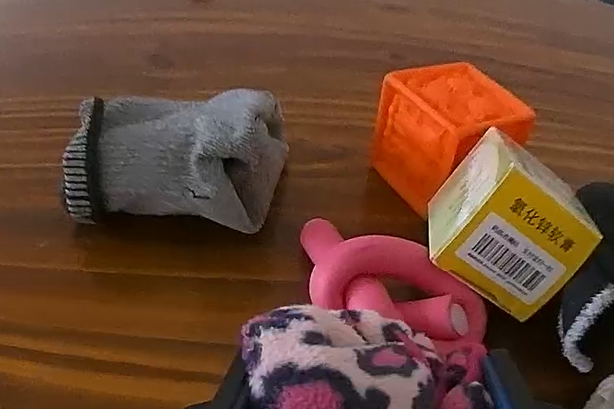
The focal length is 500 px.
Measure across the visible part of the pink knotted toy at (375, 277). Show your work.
Actual size ≈ 7.3 cm
Edges: (305, 251), (485, 319)
Apparent size = √((485 - 305)² + (319 - 251)²) = 192 px
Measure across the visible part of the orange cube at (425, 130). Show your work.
Actual size ≈ 7.2 cm
Edges: (374, 167), (494, 82)
Apparent size = √((494 - 374)² + (167 - 82)²) = 147 px
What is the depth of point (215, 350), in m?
0.169
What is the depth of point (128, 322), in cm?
17.1
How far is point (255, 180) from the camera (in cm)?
19.6
